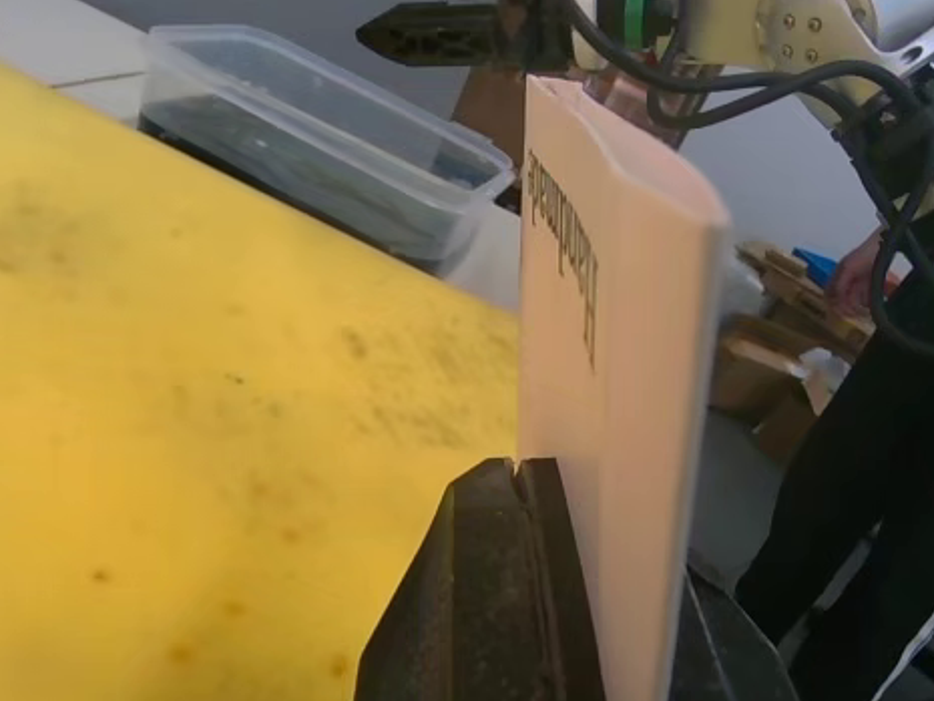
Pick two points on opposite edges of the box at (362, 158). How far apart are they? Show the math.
True size ≈ 18.2 cm
Opposite edges: (147, 53), (481, 216)
Apparent size = √((481 − 147)² + (216 − 53)²) = 372 px
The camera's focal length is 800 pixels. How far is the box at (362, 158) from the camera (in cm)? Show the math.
Distance = focal length × true size / apparent size = 800 × 18.2 / 372 = 39.1 cm
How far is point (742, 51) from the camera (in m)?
0.328
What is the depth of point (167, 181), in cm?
34.6
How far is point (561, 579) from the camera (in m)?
0.065
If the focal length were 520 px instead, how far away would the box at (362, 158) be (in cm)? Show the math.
Distance = focal length × true size / apparent size = 520 × 18.2 / 372 = 25.4 cm
